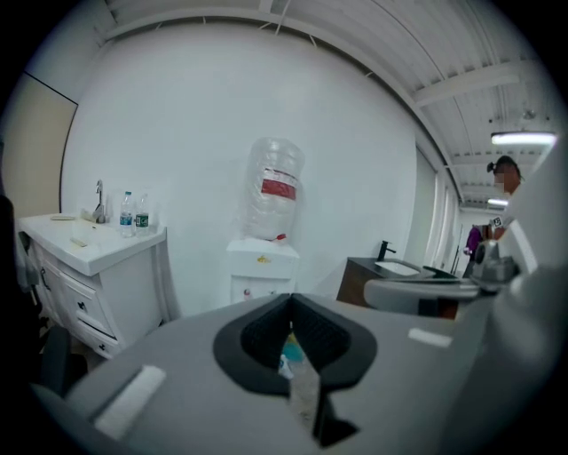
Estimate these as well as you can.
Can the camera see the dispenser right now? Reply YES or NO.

YES

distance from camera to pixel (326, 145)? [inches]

Estimated at 30.7 inches.

